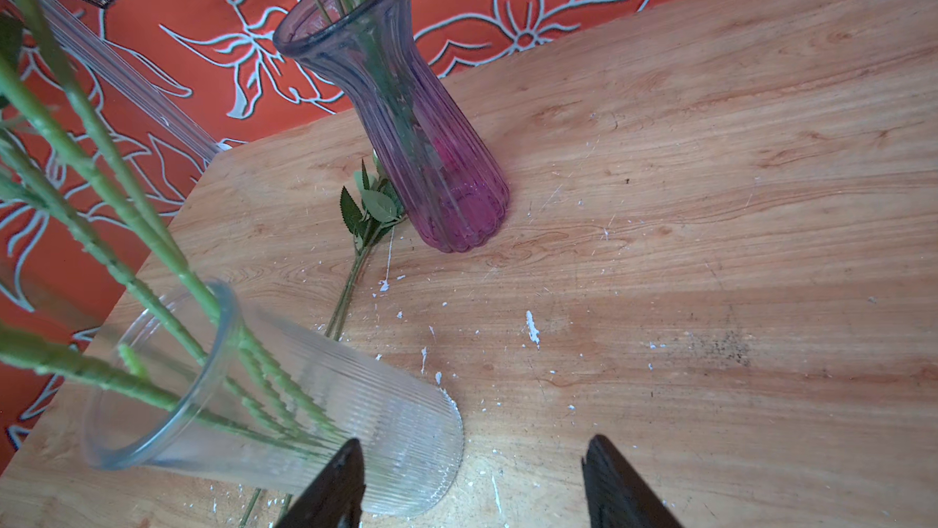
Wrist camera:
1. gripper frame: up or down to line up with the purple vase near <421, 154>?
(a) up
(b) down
(a)
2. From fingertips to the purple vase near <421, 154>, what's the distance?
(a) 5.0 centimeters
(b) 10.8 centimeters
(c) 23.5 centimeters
(c)
